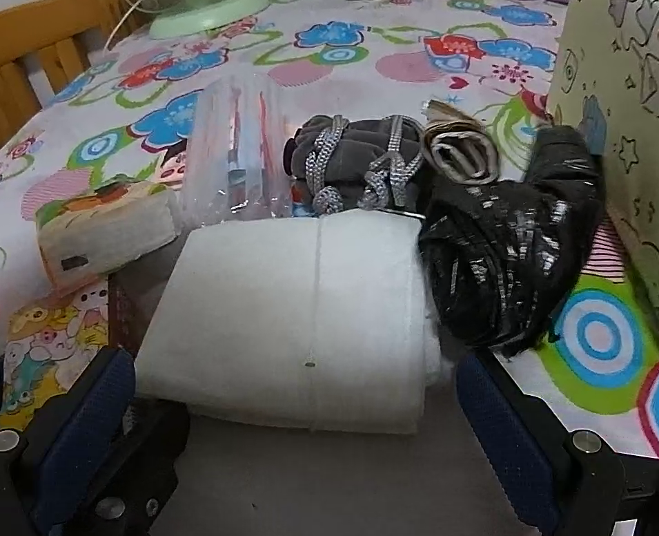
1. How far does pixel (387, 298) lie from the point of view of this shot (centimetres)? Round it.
12 centimetres
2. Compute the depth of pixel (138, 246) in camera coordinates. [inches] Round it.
6 inches
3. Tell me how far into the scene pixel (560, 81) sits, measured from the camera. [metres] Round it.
0.18 metres
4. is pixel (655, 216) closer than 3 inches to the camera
no
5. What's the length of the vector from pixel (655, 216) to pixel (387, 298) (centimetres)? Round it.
10 centimetres
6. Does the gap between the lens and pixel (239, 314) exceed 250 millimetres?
no
